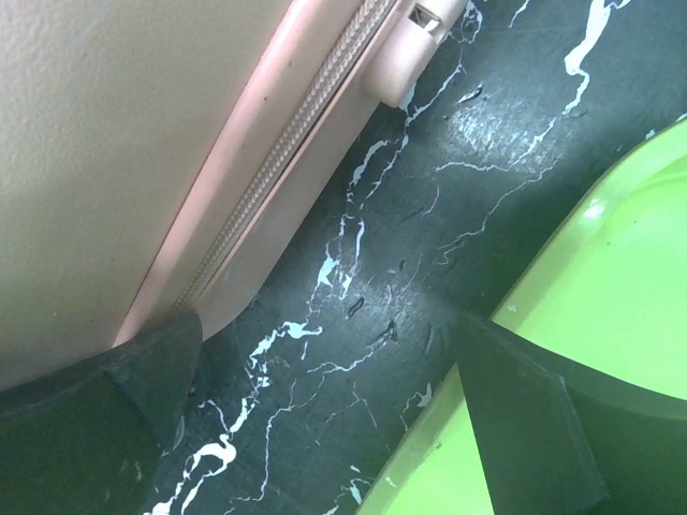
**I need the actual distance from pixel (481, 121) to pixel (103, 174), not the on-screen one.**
0.177 metres

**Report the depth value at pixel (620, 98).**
0.200 metres

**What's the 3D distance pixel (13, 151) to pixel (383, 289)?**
0.189 metres

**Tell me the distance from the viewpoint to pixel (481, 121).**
0.216 metres

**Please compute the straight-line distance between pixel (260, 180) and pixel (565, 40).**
0.162 metres

